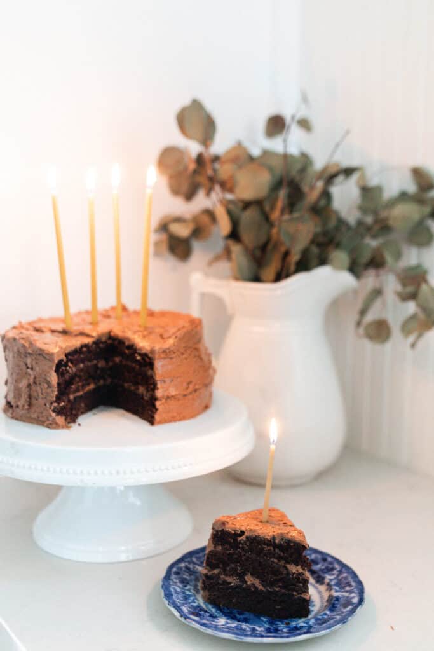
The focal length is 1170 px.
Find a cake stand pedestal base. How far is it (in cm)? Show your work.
Pixel: (112, 523)
Edge pixels: (33, 527), (190, 518)
Size in the image = √((190 - 33)² + (527 - 518)²) = 157 px
Real size ≈ 15.0 cm
Depth = focal length × real size / size in the image = 1170 × 15.0 / 157 = 111.8 cm
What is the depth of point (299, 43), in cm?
142.4
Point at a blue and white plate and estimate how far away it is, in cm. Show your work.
Pixel: (249, 627)
Edge pixels: (165, 601), (362, 601)
Size in the image = 362 - 165 = 197 px
Real size ≈ 16.6 cm
Depth = focal length × real size / size in the image = 1170 × 16.6 / 197 = 98.6 cm
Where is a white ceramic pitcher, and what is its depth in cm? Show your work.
Pixel: (282, 370)
Edge pixels: (269, 283), (300, 483)
Size in the image = √((300 - 269)² + (483 - 283)²) = 202 px
Real size ≈ 21.7 cm
Depth = focal length × real size / size in the image = 1170 × 21.7 / 202 = 125.7 cm
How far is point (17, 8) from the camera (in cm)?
121.5
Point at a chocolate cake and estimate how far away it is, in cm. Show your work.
Pixel: (258, 566)
Edge pixels: (212, 532), (308, 602)
Size in the image = √((308 - 212)² + (602 - 532)²) = 119 px
Real size ≈ 10.0 cm
Depth = focal length × real size / size in the image = 1170 × 10.0 / 119 = 98.3 cm
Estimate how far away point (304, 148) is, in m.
1.441
